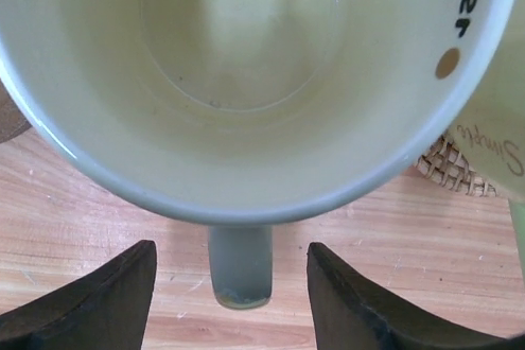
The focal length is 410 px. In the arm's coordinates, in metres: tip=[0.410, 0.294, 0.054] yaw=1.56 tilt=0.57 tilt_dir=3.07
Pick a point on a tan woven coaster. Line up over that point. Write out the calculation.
Tan woven coaster: at (443, 164)
Where the gripper would land: (231, 221)
Gap right in the image ≈ 0.089 m
Gap up in the image ≈ 0.026 m
Image right, in the arm's axes = (cos(yaw), sin(yaw)) = (cos(1.56), sin(1.56)) = (0.011, 1.000)
Image up, in the arm's axes = (-sin(yaw), cos(yaw)) = (-1.000, 0.011)
Move = gap right × image right + gap up × image up = 0.089 × (0.011, 1.000) + 0.026 × (-1.000, 0.011) = (-0.025, 0.089) m
New position = tip + move = (0.410, 0.294) + (-0.025, 0.089) = (0.385, 0.383) m
Distance to move = √((-0.025)² + 0.089²) = 0.092 m
Lined up to begin with (within 0.02 m)? 0.092 ≥ 0.02, so no
